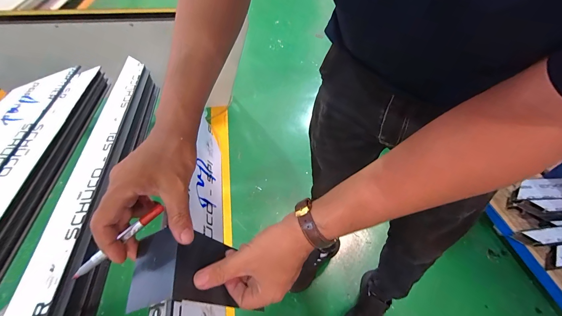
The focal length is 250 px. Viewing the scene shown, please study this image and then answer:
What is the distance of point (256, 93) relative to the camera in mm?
2458

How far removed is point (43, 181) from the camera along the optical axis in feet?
1.320

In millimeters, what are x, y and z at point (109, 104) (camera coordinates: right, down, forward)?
(-326, -102, 478)

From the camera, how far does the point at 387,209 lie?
23.6cm

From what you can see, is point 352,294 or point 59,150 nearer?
point 59,150

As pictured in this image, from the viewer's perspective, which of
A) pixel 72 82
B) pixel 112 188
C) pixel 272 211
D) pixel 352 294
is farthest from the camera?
pixel 272 211

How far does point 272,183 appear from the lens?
1.328 meters

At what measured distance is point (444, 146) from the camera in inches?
8.90

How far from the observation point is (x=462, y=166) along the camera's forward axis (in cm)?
21.9

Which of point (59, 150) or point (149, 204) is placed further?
point (59, 150)

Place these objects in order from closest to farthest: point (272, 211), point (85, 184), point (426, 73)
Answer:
point (426, 73) → point (85, 184) → point (272, 211)

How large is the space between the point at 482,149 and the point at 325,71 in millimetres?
363

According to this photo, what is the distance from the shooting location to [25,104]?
477 mm

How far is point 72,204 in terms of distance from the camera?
34.2 cm

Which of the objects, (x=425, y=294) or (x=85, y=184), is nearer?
(x=85, y=184)

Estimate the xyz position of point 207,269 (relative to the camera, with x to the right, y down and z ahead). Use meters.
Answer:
(-0.083, 0.126, 0.284)

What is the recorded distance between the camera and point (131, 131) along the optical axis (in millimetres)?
462

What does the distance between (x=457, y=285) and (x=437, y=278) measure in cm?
8.8

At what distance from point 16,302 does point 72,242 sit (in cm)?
7.1

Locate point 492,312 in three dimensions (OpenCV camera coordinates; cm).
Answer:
(83.7, 61.2, 99.5)

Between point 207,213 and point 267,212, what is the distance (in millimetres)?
896

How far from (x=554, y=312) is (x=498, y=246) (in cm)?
27.7

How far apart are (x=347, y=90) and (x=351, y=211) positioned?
0.291m
